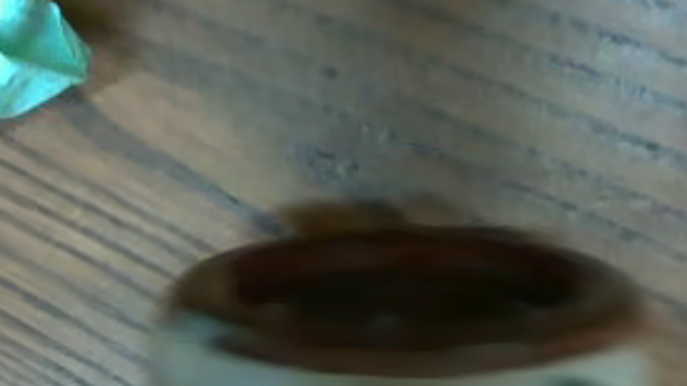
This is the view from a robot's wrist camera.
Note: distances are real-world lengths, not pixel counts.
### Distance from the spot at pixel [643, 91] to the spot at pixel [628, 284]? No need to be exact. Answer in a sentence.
Measured in 3D, the distance from the spot at pixel [628, 284] to the spot at pixel [643, 91] is 32 millimeters.

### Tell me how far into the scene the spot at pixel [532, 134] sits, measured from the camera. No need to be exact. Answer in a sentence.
Measured from the camera, the spot at pixel [532, 134] is 137 millimeters away.

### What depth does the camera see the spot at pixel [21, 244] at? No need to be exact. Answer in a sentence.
The range from the camera to the spot at pixel [21, 244] is 150 millimeters.

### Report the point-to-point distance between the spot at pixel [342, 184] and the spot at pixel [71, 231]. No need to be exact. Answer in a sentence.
The segment joining the spot at pixel [342, 184] and the spot at pixel [71, 231] has a length of 51 millimeters.

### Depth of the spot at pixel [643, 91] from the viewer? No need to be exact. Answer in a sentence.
In this image, the depth of the spot at pixel [643, 91] is roughly 134 millimeters.

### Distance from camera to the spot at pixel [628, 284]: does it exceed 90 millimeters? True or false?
True

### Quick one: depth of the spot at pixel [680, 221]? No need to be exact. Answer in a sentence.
The picture puts the spot at pixel [680, 221] at a depth of 136 millimeters.

